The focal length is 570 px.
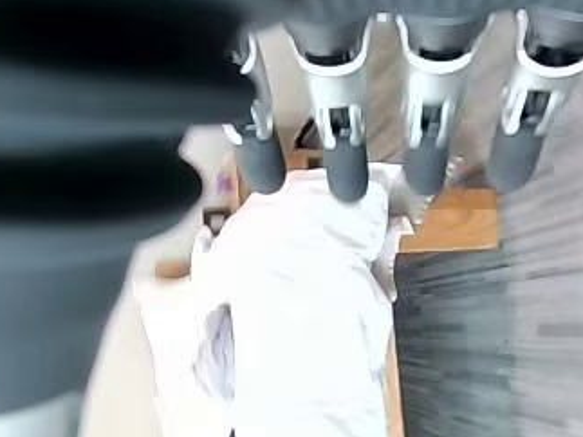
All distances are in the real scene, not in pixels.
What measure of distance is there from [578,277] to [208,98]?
120.3cm

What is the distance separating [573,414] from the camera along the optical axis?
43.91 inches

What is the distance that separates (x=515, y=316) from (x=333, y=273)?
491mm

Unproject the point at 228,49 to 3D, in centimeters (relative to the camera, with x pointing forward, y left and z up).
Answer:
(6.9, 0.7, 1.9)

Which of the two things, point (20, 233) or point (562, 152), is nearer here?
point (20, 233)

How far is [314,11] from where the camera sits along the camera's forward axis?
80 mm

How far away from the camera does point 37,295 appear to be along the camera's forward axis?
89mm

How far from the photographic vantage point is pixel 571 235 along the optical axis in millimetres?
1128

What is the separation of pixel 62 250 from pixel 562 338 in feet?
4.13

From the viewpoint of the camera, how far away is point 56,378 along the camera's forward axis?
0.361 ft

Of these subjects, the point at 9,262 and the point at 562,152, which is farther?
the point at 562,152

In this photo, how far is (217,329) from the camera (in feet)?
4.06

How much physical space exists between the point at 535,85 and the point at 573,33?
27 millimetres

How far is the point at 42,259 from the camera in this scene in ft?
0.27

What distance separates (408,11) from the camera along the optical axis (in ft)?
0.28

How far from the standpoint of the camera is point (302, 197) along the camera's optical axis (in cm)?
120.0

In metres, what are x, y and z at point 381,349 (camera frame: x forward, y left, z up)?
(1.153, -0.189, -0.273)

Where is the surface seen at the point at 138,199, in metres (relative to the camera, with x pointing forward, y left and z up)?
(0.081, 0.020, 0.002)

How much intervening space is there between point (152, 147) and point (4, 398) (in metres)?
0.06

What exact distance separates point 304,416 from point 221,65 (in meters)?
1.14
